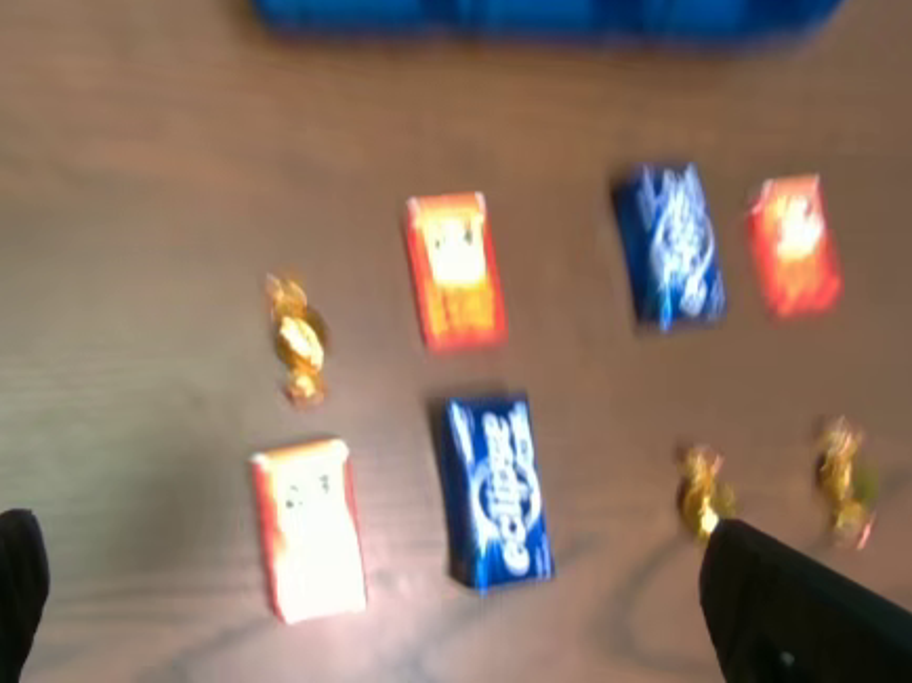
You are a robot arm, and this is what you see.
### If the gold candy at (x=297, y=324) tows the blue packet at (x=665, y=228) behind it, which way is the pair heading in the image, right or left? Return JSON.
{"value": "left"}

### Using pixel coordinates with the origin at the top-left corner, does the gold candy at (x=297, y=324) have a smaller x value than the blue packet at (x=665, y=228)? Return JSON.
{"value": "yes"}

